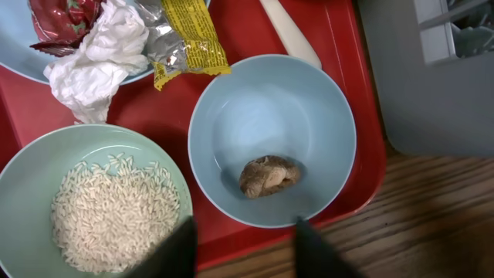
**Question:** In standard image pixel coordinates, would the check x(the yellow wrapper) > x(the white tissue) pass? Format: JSON
**Answer:** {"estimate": "yes"}

**Question:** If every pixel's x is replaced by the image width minus x, which side of the white tissue does the yellow wrapper land on, left or right? Format: JSON
**Answer:** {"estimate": "left"}

